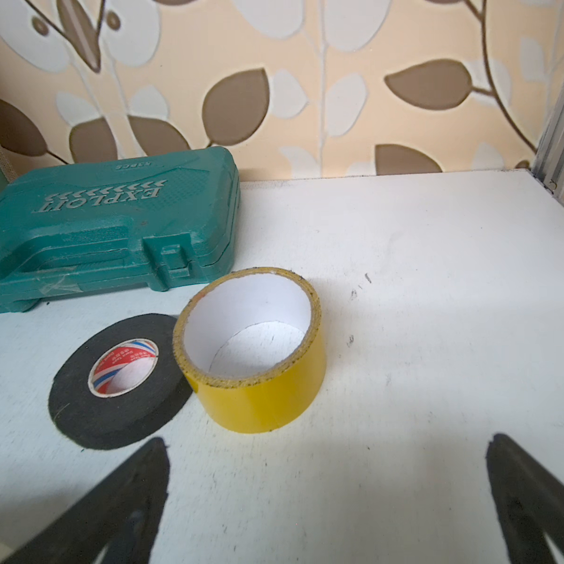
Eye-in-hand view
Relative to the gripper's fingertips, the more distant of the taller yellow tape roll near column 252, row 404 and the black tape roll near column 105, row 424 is the black tape roll.
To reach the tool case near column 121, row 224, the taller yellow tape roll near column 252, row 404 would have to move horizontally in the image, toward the left.
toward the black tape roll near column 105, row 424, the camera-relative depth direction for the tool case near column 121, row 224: closer
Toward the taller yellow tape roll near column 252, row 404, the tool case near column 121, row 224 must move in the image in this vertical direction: down.
